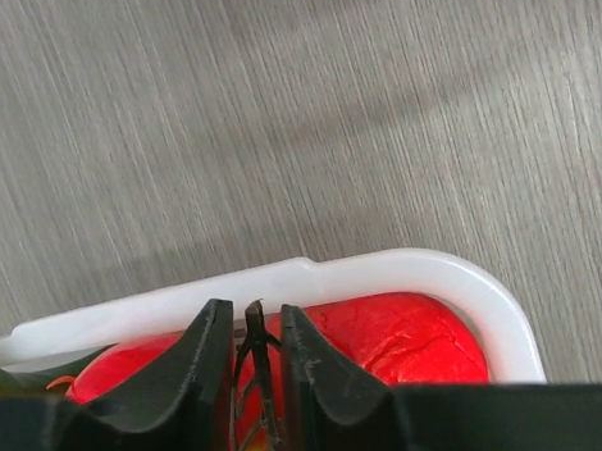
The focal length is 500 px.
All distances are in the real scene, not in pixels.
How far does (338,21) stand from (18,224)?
24.3cm

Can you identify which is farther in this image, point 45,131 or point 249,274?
point 45,131

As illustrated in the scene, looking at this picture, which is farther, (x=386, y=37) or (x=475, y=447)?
(x=386, y=37)

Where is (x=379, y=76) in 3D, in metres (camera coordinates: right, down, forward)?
(0.038, -0.072, 0.251)

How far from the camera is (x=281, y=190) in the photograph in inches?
10.82

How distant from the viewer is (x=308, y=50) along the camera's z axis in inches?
10.13

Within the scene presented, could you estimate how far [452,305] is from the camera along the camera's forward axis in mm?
159

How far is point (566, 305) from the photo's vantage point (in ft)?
0.818

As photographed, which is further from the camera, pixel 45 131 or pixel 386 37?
pixel 45 131

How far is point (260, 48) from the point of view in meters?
0.263

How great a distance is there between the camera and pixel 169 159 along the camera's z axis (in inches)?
11.36

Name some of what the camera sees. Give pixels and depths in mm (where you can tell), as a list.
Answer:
- thin brown stem (255, 370)
- red fruit (393, 332): 150 mm

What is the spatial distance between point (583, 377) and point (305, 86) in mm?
201

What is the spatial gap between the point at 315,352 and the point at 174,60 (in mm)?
222

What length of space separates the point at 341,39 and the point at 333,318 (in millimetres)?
152

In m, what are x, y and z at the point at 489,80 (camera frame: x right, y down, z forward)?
(0.086, -0.066, 0.239)

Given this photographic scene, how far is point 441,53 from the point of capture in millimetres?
242

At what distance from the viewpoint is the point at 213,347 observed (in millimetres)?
103
